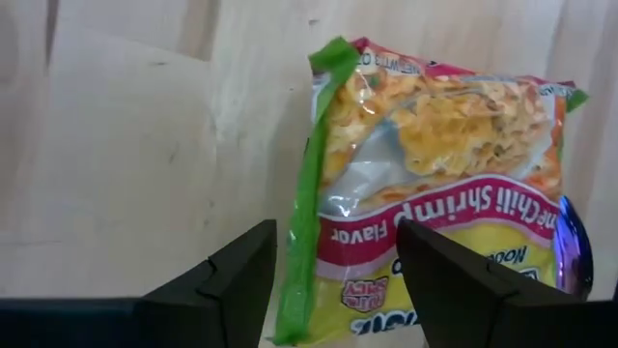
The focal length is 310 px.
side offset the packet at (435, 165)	3.0cm to the right
